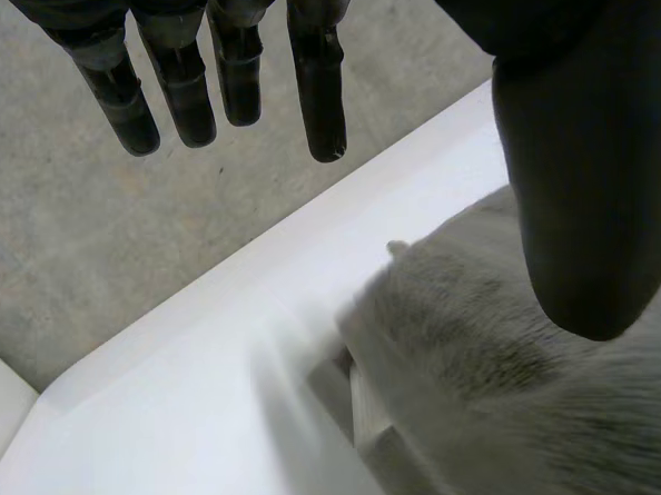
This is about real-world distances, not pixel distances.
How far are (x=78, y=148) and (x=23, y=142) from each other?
57mm

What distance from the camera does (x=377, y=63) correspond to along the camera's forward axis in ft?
1.969

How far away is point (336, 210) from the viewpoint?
0.523 metres

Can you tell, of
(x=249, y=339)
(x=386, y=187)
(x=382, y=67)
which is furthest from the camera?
(x=382, y=67)

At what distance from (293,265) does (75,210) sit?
292mm

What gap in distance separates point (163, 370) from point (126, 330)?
19.4cm

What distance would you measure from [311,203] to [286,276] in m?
0.189

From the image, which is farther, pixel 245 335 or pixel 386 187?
pixel 386 187

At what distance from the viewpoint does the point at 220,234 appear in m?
0.586

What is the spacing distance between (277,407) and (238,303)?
186mm

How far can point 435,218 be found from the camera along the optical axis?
0.374 m

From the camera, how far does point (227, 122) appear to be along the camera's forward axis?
0.558m

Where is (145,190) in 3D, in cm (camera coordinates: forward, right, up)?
(54.6, -23.3, 7.1)

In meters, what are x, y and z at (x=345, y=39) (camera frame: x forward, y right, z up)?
(0.580, 0.020, 0.275)

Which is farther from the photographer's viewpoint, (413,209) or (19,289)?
(19,289)

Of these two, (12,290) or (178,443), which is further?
(12,290)

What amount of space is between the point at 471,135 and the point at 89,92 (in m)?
0.444

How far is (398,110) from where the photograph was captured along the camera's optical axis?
24.56 inches

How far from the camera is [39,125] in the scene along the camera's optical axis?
49.6cm

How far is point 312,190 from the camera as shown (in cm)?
61.0

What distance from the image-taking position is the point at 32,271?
0.527 metres

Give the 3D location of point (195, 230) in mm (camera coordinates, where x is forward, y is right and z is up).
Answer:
(575, -179, 22)

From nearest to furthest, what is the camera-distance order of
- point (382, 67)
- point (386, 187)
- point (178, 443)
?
1. point (178, 443)
2. point (386, 187)
3. point (382, 67)
